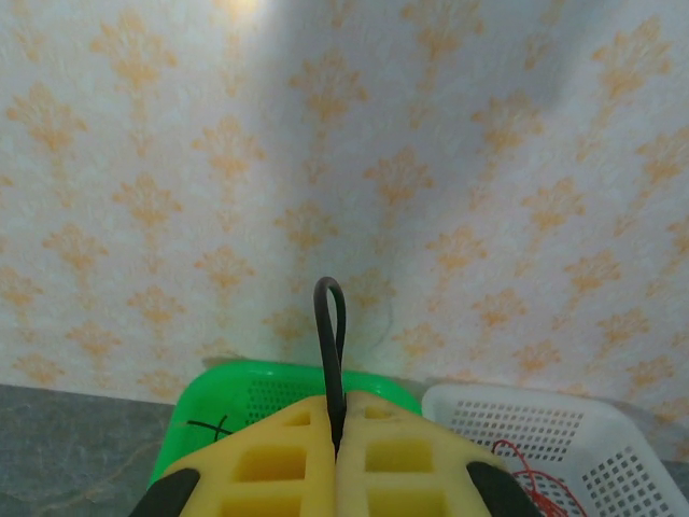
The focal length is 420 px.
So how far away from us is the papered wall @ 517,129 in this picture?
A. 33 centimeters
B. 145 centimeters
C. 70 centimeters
A.

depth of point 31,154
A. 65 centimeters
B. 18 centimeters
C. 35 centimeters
C.

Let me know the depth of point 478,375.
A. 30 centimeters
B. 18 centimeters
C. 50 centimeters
C.

